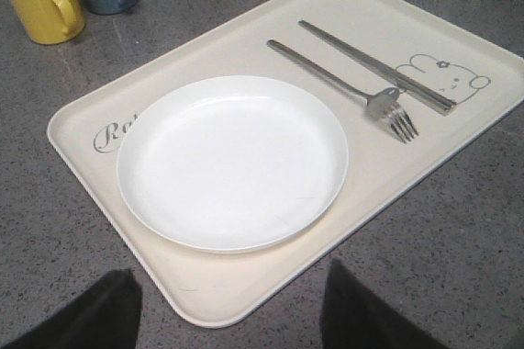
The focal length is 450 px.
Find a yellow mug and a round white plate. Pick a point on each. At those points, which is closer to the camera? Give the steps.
Yellow mug: pixel (51, 22), depth: about 48.7 cm
Round white plate: pixel (233, 161), depth: about 37.8 cm
Comparison: 37.8 < 48.7
Closer to the camera: round white plate
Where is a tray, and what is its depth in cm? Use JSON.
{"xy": [213, 289], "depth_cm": 31.2}
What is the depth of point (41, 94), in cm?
45.9
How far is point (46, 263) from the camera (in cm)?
33.7
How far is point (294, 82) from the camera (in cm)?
43.6
